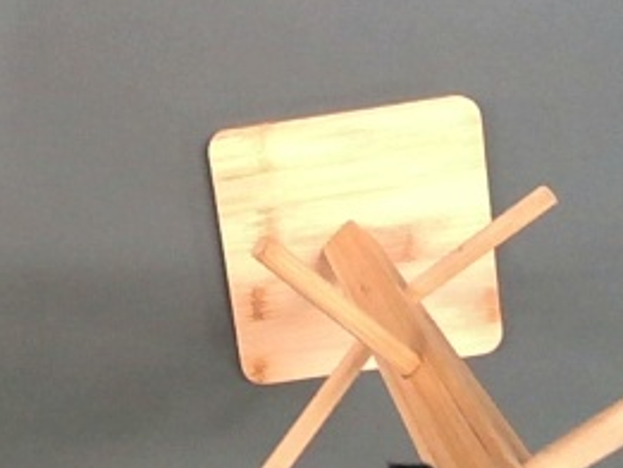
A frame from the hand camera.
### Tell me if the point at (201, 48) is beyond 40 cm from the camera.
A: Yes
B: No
A

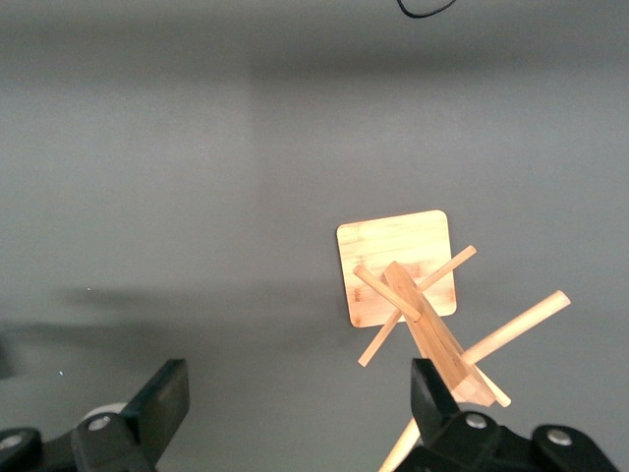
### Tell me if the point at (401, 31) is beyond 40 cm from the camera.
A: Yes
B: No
A

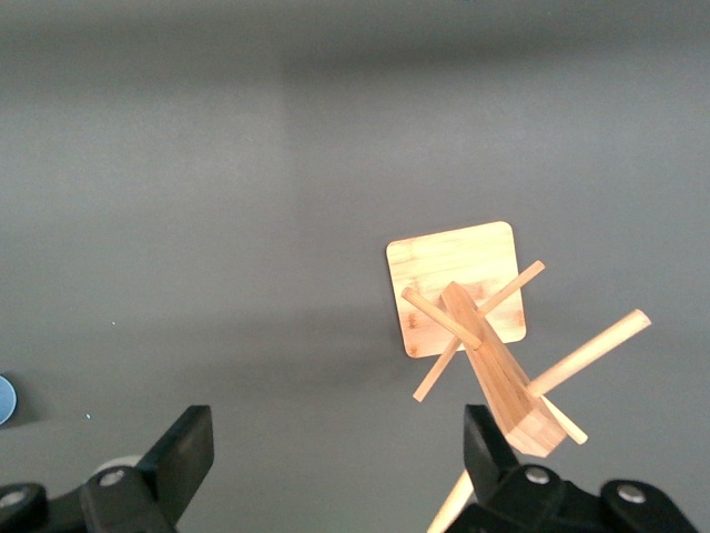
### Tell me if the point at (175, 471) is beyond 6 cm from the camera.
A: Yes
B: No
A

